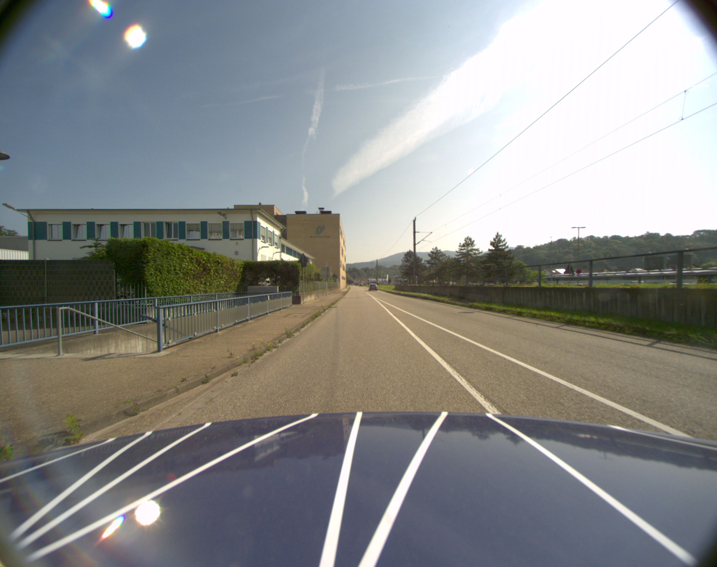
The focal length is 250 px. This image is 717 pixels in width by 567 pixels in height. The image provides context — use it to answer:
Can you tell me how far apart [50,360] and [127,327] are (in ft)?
8.05

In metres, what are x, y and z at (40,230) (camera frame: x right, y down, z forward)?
(-29.06, -5.06, 22.92)

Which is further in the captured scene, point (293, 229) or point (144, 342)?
point (293, 229)

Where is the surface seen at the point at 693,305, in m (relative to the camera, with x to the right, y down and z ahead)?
(8.12, 0.46, 6.14)

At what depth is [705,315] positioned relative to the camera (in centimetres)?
593

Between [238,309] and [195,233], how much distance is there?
729 inches

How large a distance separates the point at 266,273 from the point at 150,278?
846cm

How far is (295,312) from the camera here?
14.4 metres

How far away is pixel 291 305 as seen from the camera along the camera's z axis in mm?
16455

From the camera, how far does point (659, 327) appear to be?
261 inches

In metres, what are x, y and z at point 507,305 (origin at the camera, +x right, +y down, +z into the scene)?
(7.75, 0.99, 13.23)

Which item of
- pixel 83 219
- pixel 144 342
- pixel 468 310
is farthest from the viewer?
pixel 83 219

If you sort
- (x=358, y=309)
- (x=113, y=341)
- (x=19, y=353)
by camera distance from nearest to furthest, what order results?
(x=19, y=353), (x=113, y=341), (x=358, y=309)

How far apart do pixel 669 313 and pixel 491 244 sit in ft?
144

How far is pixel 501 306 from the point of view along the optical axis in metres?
12.8

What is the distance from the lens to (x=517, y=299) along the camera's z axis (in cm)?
1255

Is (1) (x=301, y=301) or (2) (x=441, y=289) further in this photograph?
(2) (x=441, y=289)

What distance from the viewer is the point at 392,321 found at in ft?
35.8

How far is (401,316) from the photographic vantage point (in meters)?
12.6

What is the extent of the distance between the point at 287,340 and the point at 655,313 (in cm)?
1038

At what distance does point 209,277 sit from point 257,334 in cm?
777

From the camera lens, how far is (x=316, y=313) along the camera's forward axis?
42.1 ft
